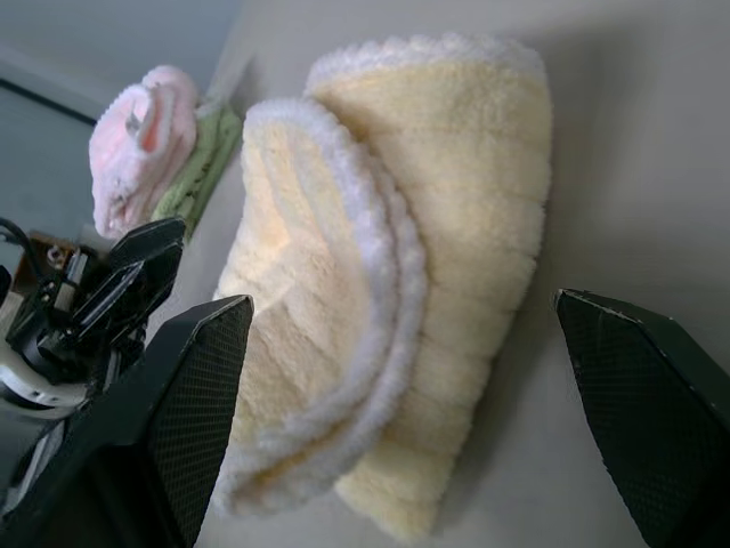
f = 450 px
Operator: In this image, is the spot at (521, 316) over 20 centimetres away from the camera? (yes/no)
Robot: no
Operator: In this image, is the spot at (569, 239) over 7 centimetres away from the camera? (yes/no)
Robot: yes
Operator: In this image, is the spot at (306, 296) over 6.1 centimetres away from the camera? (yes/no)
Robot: yes
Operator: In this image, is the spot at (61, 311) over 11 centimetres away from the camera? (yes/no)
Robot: yes
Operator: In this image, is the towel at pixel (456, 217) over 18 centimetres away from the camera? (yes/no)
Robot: no
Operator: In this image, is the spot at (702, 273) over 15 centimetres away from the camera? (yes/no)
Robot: no
